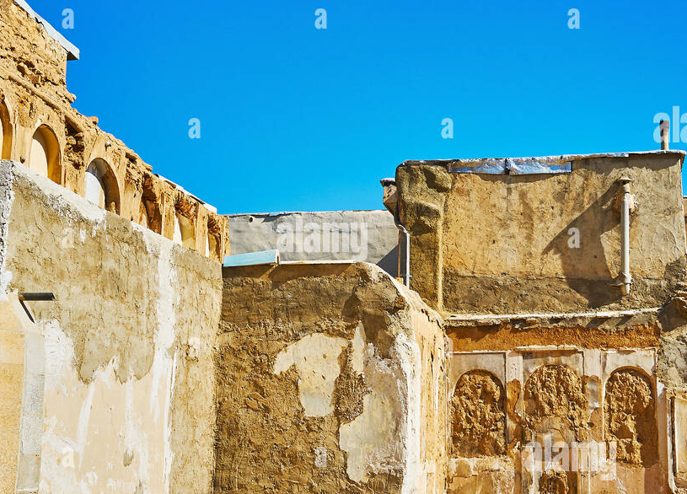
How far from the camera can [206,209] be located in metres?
19.1

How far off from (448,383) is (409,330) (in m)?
4.23

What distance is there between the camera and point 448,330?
14.5m

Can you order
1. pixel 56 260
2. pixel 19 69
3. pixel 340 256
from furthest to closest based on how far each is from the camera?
pixel 340 256
pixel 19 69
pixel 56 260

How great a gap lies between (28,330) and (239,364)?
3980mm

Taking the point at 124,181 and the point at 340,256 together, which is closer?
the point at 124,181

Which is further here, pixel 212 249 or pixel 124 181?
pixel 212 249

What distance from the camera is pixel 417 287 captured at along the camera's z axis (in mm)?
14863

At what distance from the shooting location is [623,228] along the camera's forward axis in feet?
47.9

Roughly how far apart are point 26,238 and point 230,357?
394cm

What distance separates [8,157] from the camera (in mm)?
11737

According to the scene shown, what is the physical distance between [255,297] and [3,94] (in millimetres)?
4413

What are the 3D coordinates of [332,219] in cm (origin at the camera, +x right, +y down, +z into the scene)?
(-30, -75, 2523)

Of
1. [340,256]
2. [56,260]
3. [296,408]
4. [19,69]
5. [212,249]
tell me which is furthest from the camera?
[340,256]

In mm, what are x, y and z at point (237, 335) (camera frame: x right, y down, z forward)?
(-1199, 994, 10314)

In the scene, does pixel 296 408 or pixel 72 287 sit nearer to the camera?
pixel 72 287

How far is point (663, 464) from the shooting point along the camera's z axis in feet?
44.2

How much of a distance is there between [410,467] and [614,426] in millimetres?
5006

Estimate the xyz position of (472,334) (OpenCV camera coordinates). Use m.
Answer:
(2.04, 1.38, 14.54)

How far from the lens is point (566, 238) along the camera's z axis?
14.9 meters

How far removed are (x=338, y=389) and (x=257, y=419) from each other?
3.11ft

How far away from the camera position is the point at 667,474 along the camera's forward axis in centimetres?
1343

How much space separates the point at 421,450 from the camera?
36.5 feet
